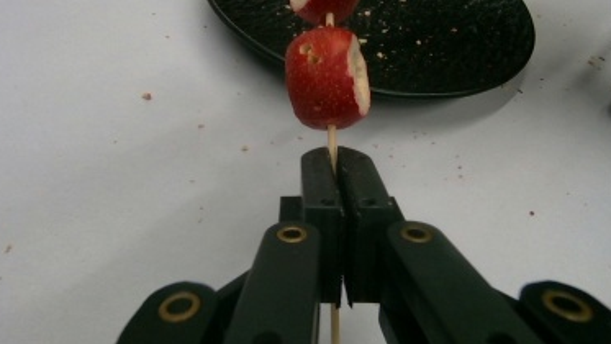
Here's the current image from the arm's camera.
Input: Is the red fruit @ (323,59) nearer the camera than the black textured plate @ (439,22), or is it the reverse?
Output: The red fruit is the nearer one.
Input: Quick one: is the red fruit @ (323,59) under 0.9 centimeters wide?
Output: No
